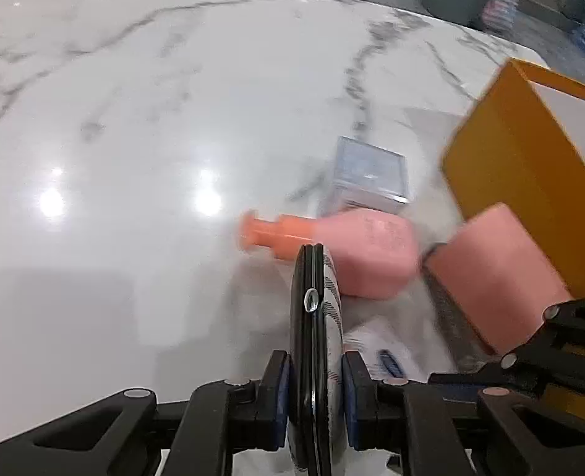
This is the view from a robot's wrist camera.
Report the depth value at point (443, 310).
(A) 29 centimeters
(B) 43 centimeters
(A)
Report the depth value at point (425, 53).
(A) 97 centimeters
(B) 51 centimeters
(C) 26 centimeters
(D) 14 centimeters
(B)
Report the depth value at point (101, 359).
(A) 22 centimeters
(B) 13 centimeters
(A)
